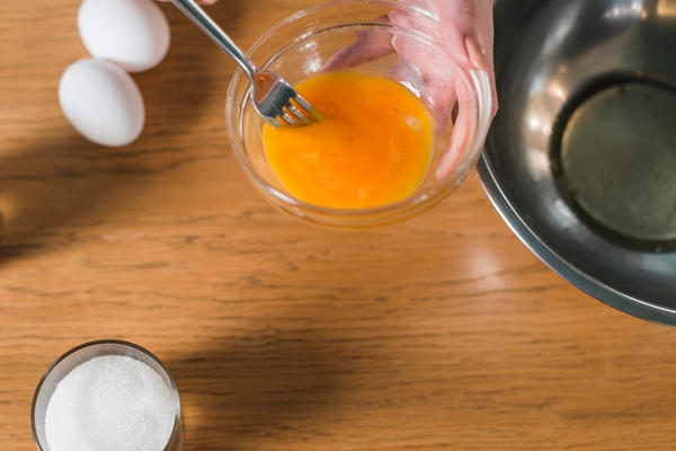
How far from the camera would you say the white egg near (101, 102) is? Roughly is fine. Write numbers in words.
Answer: fifty-nine centimetres
Estimate the distance from the camera to the surface at (452, 368). Roughly is fine. Write numbers in words.
Answer: fifty-seven centimetres
Find the distance between the surface at (231, 332) and the camera. Roughly is fine. Write numbers in words.
Answer: fifty-eight centimetres
What distance separates the surface at (611, 200) from the camera? Roughly is fine. Write numbers in words.
Answer: sixty-two centimetres
What's the distance from my viewpoint to the surface at (286, 138)? Roughly is fine. Write numbers in words.
Answer: fifty-five centimetres
Please determine how far apart the surface at (231, 332) and the white egg near (101, 102) are. Roughly is fine. Write numbers in words.
Answer: fifteen centimetres
